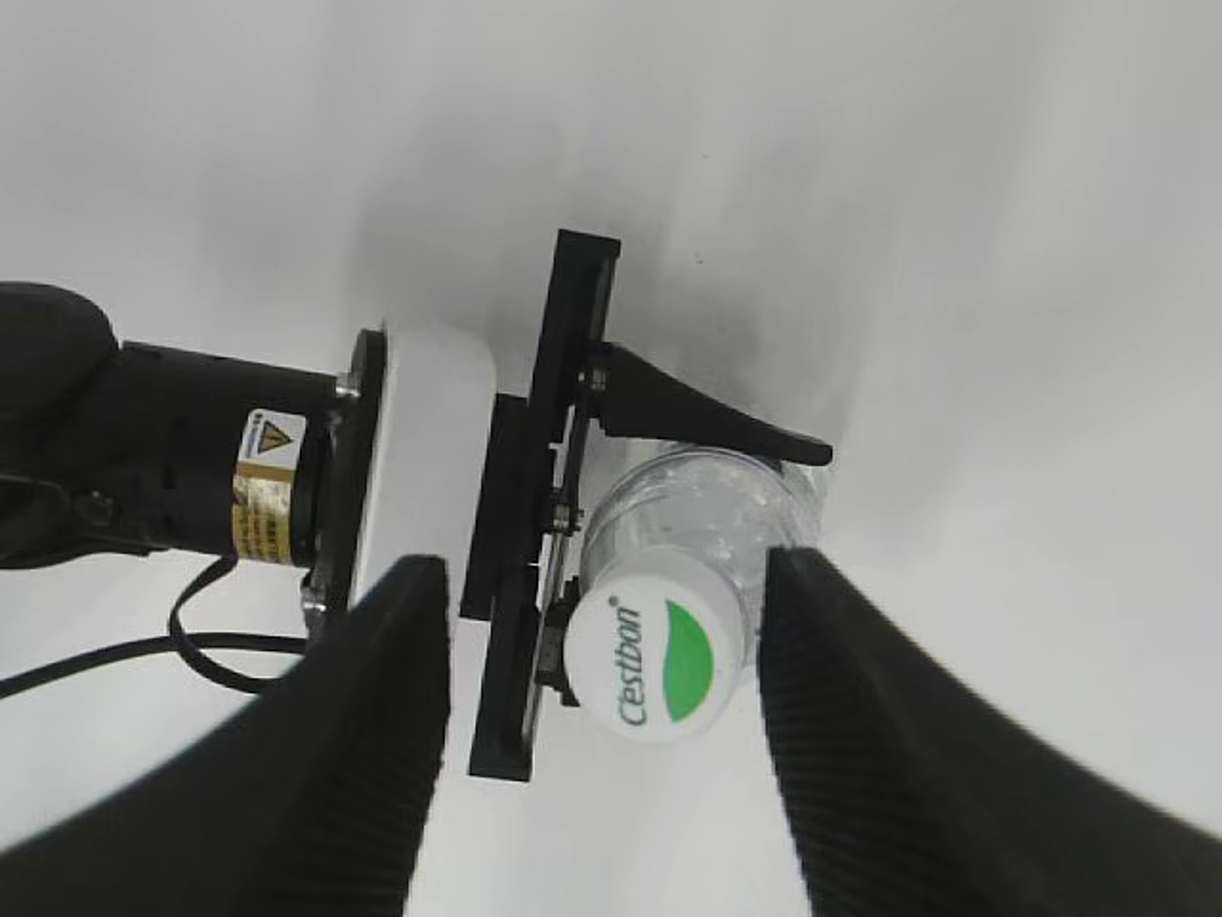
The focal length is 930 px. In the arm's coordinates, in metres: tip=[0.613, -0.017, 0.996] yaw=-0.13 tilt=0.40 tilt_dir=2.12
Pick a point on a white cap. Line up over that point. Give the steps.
White cap: pixel (655, 644)
Spot straight below the gripper: (705, 490)
Offset right in the picture ≈ 0.000 m
Offset up in the picture ≈ -0.016 m
Picture right, in the arm's axes = (cos(yaw), sin(yaw)) = (cos(-0.13), sin(-0.13)) = (0.992, -0.130)
Picture up, in the arm's axes = (-sin(yaw), cos(yaw)) = (0.130, 0.992)
Move = offset right × picture right + offset up × picture up = 0.000 × (0.992, -0.130) + (-0.016) × (0.130, 0.992) = (-0.002, -0.016) m
New position = tip + move = (0.613, -0.017) + (-0.002, -0.016) = (0.611, -0.033) m
Distance to move = √((-0.002)² + (-0.016)²) = 0.016 m
Lined up already (within 0.02 m)? 0.016 < 0.02, so yes
